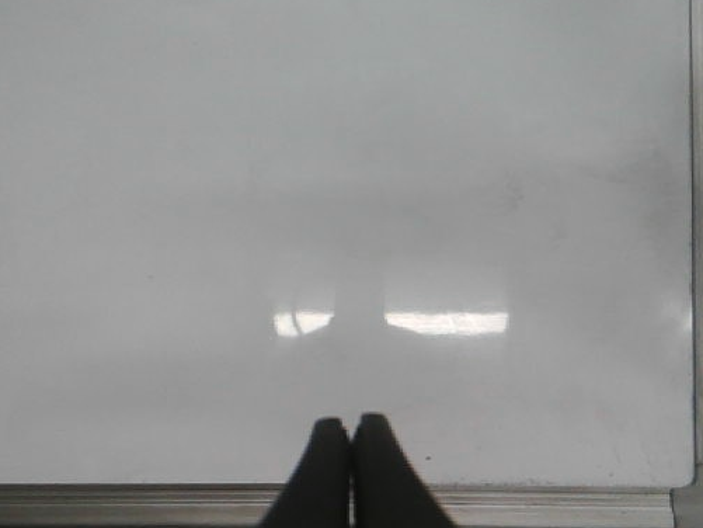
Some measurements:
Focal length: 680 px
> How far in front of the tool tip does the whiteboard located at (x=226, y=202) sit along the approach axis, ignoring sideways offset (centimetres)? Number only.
19.9
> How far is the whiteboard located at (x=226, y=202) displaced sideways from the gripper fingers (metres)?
left: 0.054
